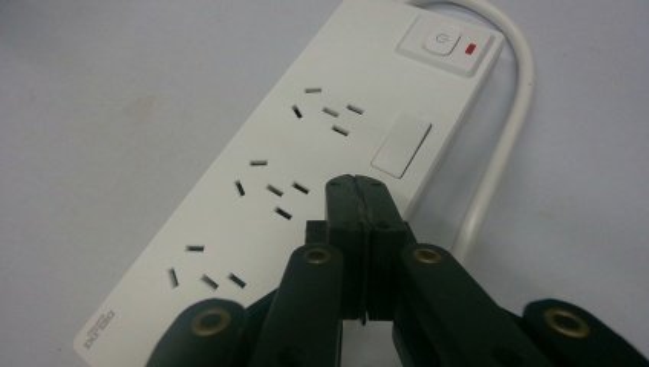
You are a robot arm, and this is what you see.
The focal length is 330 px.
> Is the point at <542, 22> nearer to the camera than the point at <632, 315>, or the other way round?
point at <632, 315>
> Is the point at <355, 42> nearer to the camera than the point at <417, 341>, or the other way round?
point at <417, 341>
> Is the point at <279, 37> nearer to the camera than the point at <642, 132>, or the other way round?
point at <642, 132>
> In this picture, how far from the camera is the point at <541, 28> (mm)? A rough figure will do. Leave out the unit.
183
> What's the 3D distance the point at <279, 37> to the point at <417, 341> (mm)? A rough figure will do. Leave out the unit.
198
